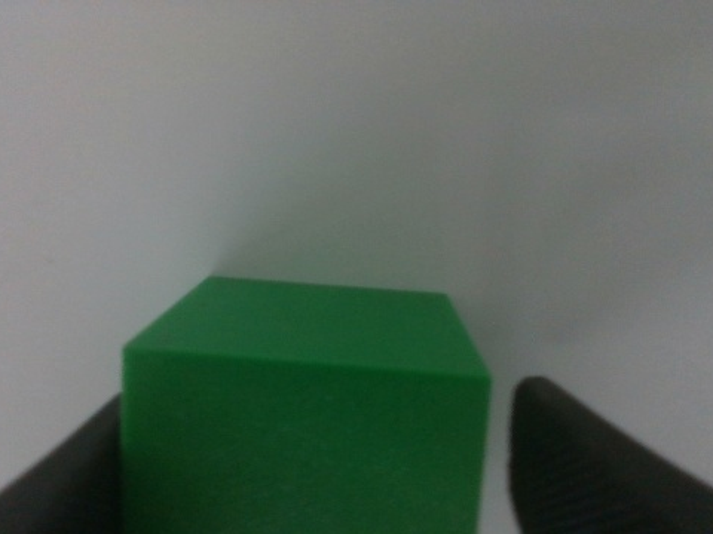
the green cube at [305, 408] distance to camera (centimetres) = 9.7
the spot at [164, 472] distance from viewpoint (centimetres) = 9.9
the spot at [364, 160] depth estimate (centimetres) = 15.2
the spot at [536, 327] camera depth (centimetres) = 15.6
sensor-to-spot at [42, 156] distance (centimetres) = 15.2
